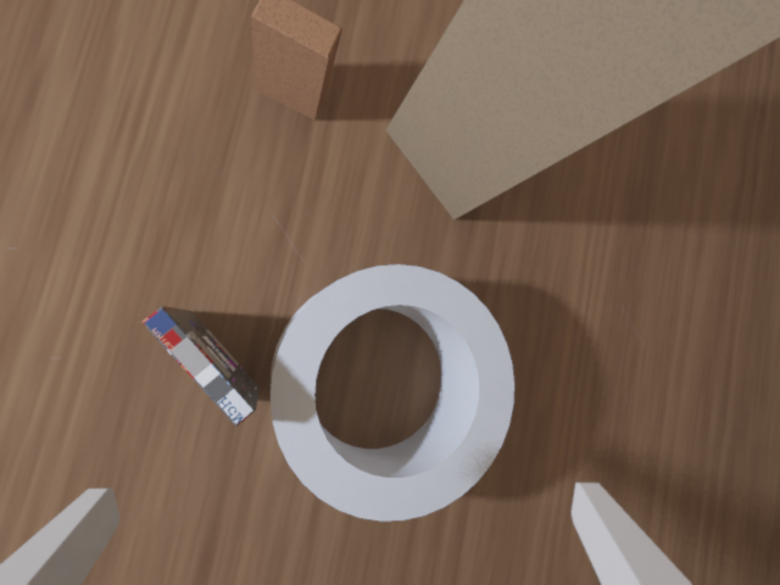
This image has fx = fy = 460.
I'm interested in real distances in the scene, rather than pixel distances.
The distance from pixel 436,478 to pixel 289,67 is 7.8in.
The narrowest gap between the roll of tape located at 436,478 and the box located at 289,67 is 3.5in.
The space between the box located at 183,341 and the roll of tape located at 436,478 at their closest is 0.2in.
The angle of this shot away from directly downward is 15 deg.
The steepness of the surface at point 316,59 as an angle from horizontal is 89 deg.
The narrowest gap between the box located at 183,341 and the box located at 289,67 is 4.7in.
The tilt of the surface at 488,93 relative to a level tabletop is 90 deg.
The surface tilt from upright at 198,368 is 89 deg.
